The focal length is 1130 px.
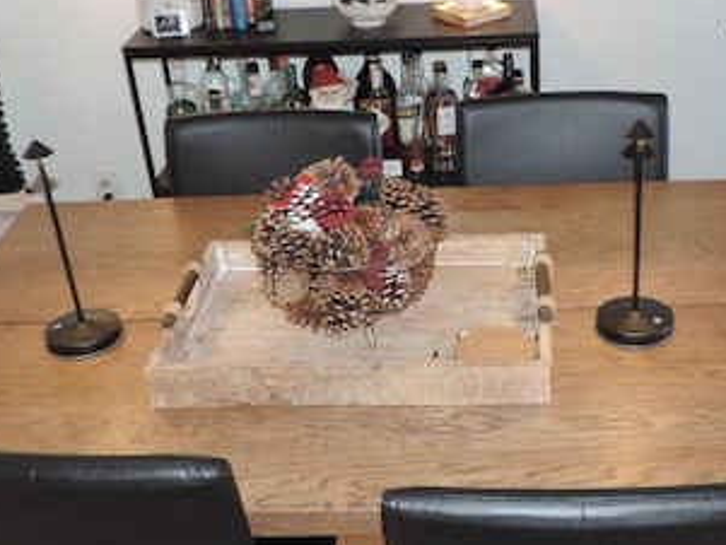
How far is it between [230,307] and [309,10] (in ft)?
5.39

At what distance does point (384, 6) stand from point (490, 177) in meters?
0.86

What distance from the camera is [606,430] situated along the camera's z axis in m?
1.53

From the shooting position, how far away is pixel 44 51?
137 inches

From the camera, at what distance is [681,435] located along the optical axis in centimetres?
151

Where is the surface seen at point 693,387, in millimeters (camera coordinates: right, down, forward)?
(480, 167, 1602)

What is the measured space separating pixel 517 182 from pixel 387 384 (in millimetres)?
910

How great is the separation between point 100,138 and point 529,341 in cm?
227

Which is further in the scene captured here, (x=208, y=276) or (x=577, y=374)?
(x=208, y=276)

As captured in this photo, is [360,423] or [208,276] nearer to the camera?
[360,423]

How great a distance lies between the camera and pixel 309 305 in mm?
1681

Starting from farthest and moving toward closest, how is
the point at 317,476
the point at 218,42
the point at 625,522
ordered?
the point at 218,42, the point at 317,476, the point at 625,522

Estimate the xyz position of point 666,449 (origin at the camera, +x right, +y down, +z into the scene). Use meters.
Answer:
(0.41, 0.24, 1.48)

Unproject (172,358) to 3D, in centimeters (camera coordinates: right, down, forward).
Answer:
(-29, 13, 173)

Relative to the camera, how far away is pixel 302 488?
1486 millimetres

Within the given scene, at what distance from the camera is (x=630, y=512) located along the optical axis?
3.79ft

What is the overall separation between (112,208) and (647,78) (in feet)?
5.67

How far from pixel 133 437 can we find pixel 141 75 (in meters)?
2.07

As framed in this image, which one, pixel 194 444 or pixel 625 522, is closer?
pixel 625 522

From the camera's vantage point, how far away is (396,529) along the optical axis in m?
1.22

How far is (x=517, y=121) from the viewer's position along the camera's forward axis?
238cm

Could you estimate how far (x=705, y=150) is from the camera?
3.43m

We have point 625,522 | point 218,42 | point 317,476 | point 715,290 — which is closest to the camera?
point 625,522
